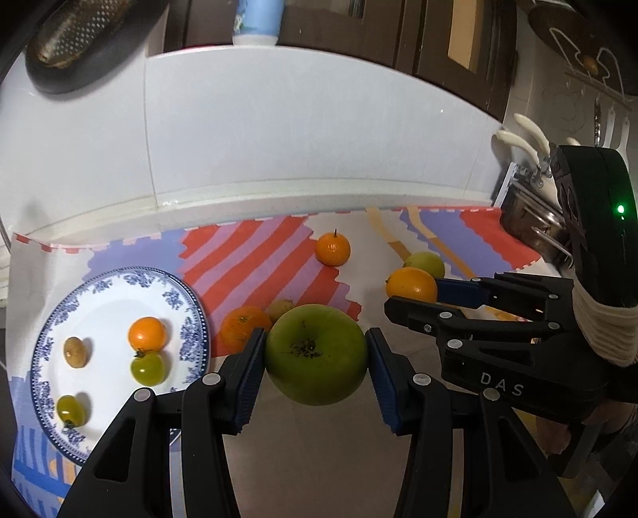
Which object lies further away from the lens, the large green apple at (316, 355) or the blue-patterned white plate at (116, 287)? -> blue-patterned white plate
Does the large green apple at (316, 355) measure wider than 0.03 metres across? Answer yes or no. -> Yes.
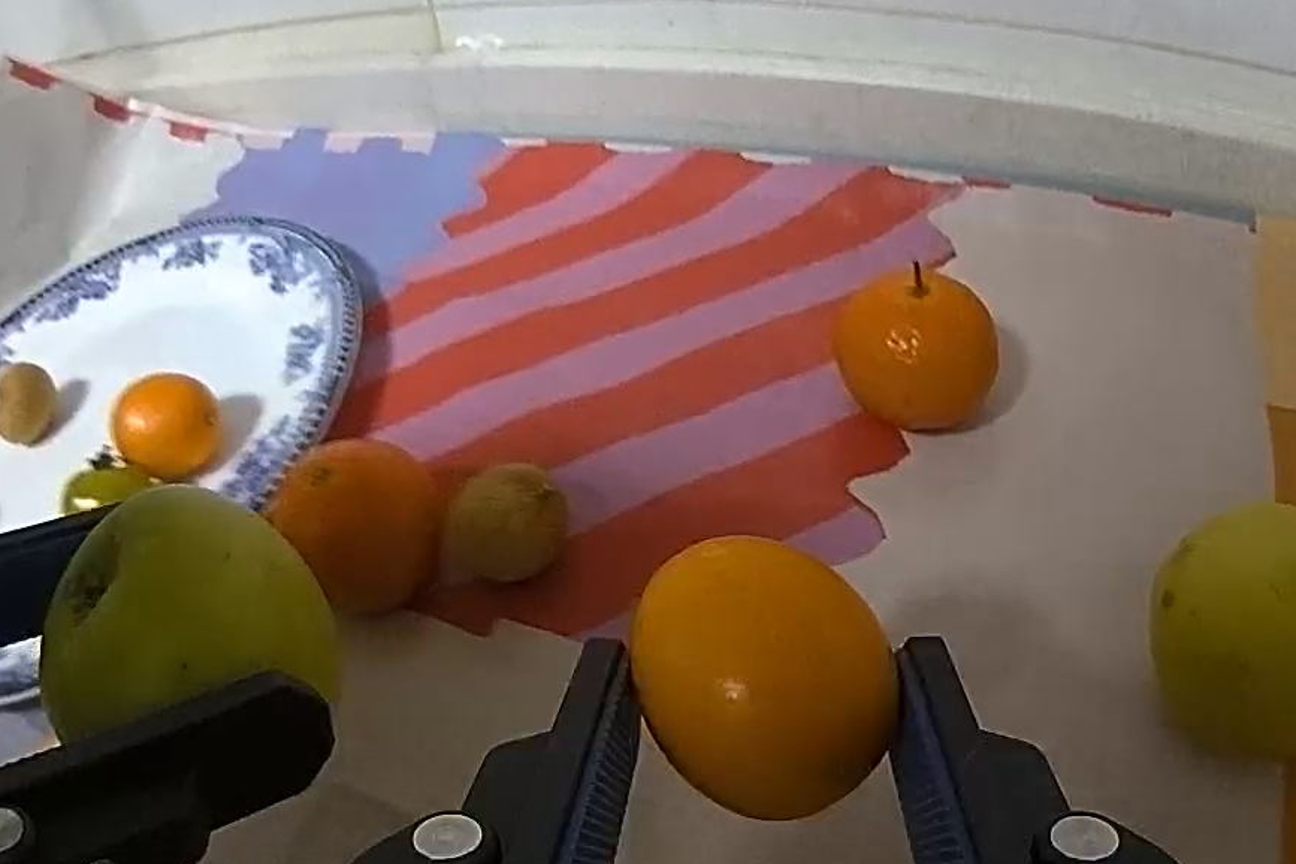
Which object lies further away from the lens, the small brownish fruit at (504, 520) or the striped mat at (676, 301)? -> striped mat
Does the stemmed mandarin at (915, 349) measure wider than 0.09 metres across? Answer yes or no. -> No.
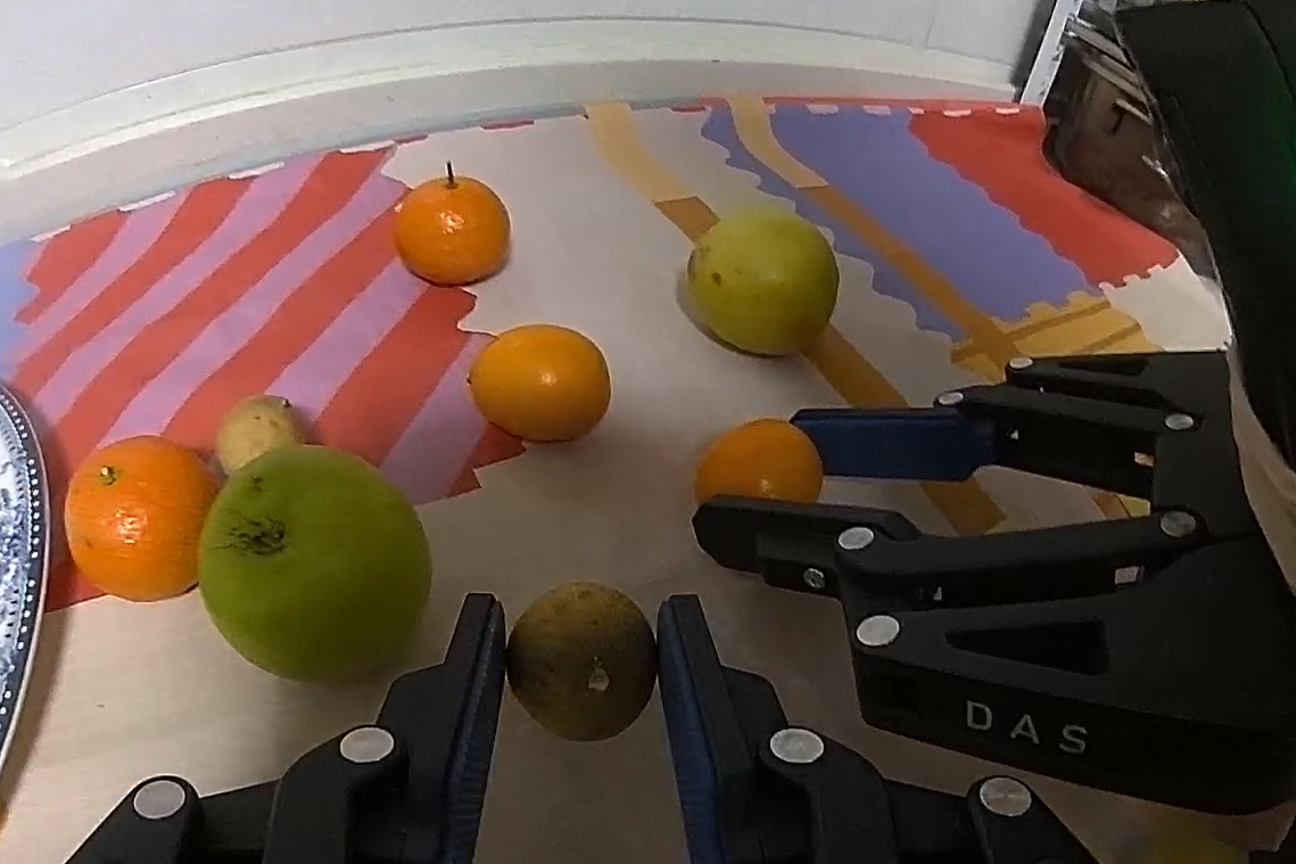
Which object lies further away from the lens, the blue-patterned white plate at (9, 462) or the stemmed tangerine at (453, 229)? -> stemmed tangerine
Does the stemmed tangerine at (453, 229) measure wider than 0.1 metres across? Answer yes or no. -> No.
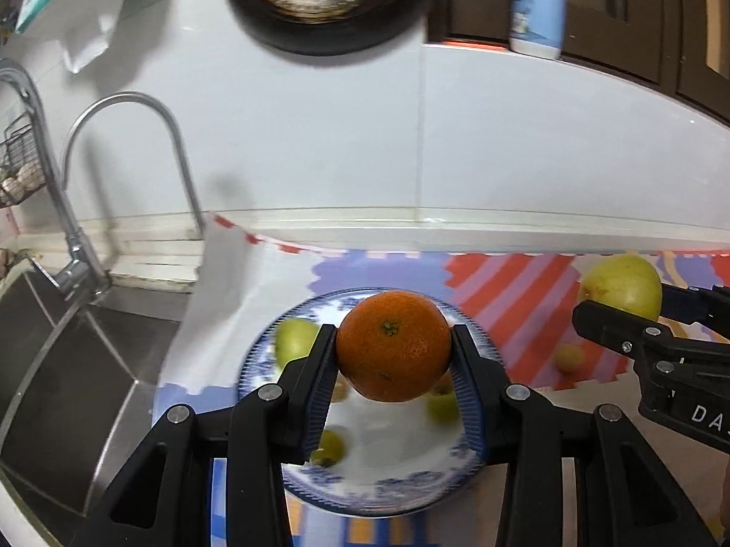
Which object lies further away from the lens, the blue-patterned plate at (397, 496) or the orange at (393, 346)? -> blue-patterned plate
